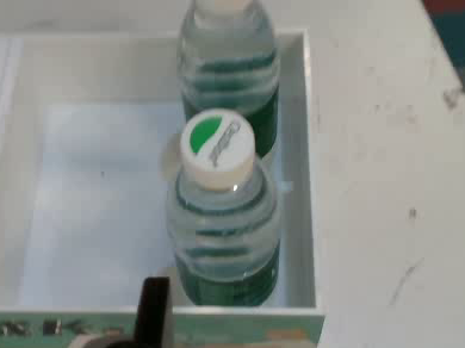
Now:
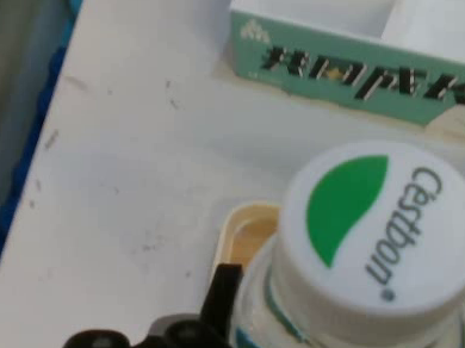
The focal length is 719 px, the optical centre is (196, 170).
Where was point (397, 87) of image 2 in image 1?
[12, 333]
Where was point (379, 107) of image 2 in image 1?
[10, 346]
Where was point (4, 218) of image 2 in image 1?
out of view
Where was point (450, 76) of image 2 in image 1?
[53, 320]
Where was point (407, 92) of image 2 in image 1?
[24, 334]
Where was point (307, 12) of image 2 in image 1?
out of view
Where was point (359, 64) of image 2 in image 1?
out of view
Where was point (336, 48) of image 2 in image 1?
out of view
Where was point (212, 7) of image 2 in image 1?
out of view
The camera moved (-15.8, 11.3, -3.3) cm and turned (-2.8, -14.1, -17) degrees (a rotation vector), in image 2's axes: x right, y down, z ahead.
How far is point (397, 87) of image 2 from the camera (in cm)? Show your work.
In image 1: (12, 333)
Lens distortion: small
Corrected for the turn = (12, 333) rotated by (2.8, 14.1, 17) degrees = (159, 259)
Shift in x = 159 - 397 = -238 px
Pixels from centre = 159 - 196 = -37 px
Depth = (focal length * move right - pixels from centre * move ahead) / shift = (719 * (-15.8) - (-37) * (-3.3)) / (-238) = (-11360.2 - 122.1) / (-238) = -11482.3 / (-238) = 48.2 cm
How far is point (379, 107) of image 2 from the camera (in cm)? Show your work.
In image 1: (10, 346)
Lens distortion: small
Corrected for the turn = (10, 346) rotated by (2.8, 14.1, 17) degrees = (154, 270)
Shift in x = 154 - 379 = -225 px
Pixels from centre = 154 - 196 = -42 px
Depth = (focal length * move right - pixels from centre * move ahead) / shift = (719 * (-15.8) - (-42) * (-3.3)) / (-225) = (-11360.2 - 138.6) / (-225) = -11498.8 / (-225) = 51.1 cm
